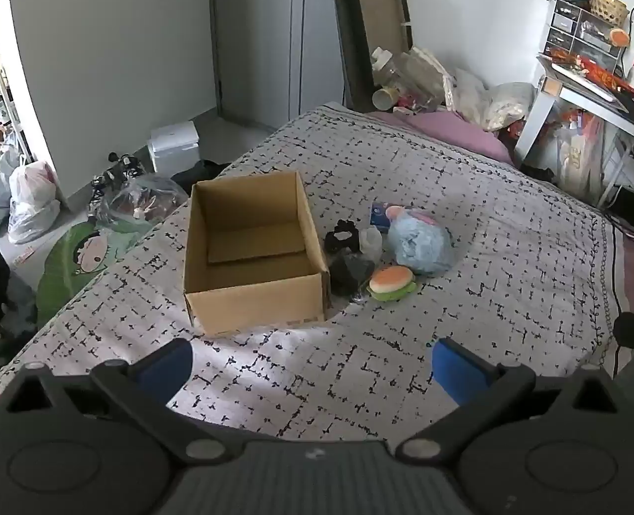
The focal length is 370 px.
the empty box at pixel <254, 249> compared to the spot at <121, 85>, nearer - the empty box at pixel <254, 249>
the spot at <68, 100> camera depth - 40.6 inches
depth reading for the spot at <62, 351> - 15.3 inches
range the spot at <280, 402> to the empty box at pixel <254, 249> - 9.2 inches
